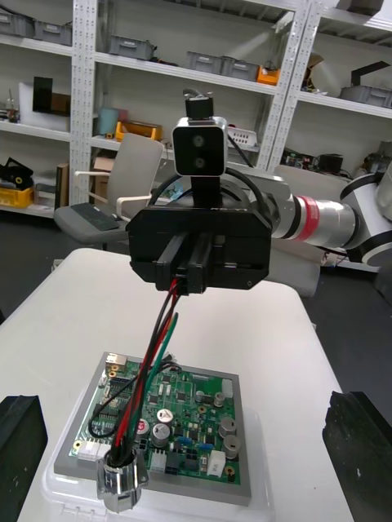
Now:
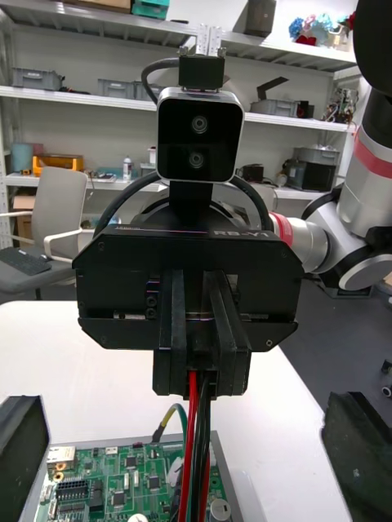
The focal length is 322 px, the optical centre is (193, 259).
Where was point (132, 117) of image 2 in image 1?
[215, 92]
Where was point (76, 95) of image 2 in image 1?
[164, 65]
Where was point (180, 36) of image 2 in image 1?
[278, 10]
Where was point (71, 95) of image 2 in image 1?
[160, 65]
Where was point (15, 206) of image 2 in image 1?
[95, 166]
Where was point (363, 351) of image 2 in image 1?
out of view
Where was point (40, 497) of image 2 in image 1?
[98, 383]
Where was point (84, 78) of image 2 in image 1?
[175, 49]
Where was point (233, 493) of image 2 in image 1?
[241, 419]
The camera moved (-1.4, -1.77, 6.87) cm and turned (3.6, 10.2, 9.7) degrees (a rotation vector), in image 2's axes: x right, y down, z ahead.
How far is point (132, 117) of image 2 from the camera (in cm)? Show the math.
Match in image 1: (215, 92)
Lens distortion: small
Without the rotation = (215, 92) rotated by (-3.6, -10.2, -9.7) degrees = (132, 119)
Parallax in y = 119 - 117 = 2 px, too small to triangulate
Depth ≈ 254.7 cm
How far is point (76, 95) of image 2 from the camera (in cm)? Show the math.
Match in image 1: (164, 65)
Lens distortion: small
Without the rotation = (164, 65) rotated by (-3.6, -10.2, -9.7) degrees = (76, 97)
Parallax in y = 97 - 95 = 2 px, too small to triangulate
Depth ≈ 209.2 cm
